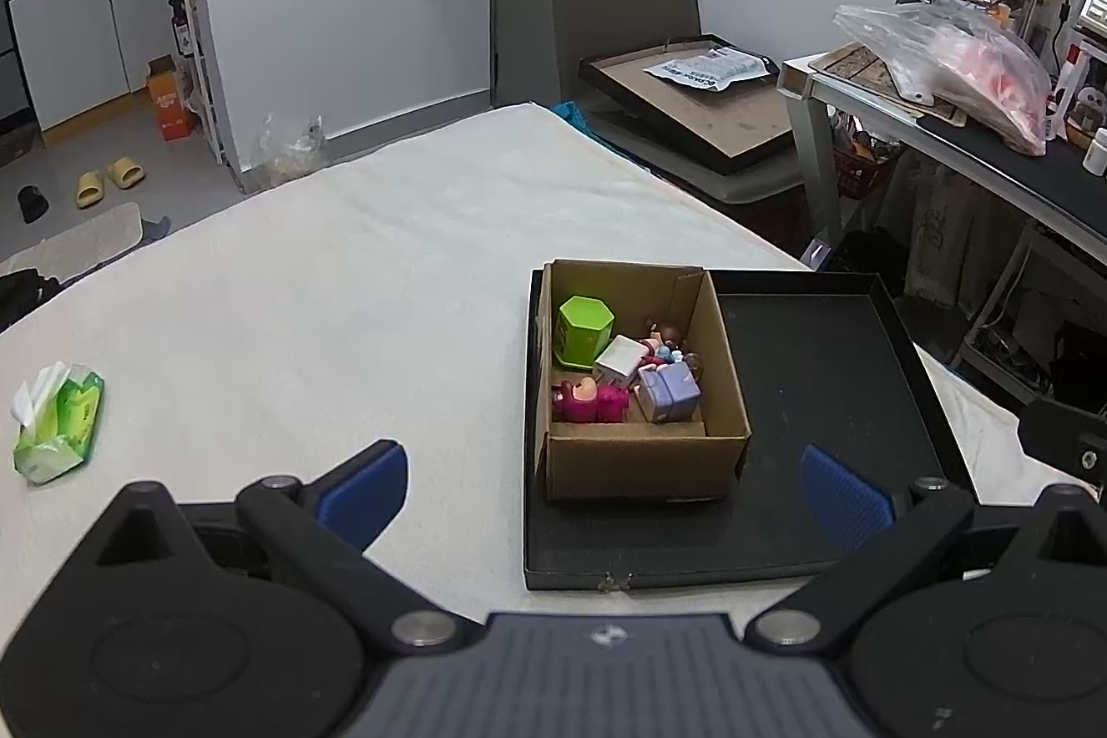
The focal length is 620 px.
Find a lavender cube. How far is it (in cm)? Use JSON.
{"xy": [669, 393], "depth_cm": 54.7}
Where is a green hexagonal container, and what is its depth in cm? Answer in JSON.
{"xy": [585, 331], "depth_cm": 57.5}
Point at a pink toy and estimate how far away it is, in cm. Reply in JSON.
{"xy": [589, 401], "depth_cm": 54.6}
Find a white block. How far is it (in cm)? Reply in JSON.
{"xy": [620, 357], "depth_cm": 59.4}
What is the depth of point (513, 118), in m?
1.036
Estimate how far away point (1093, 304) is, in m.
0.883
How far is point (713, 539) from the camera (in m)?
0.490
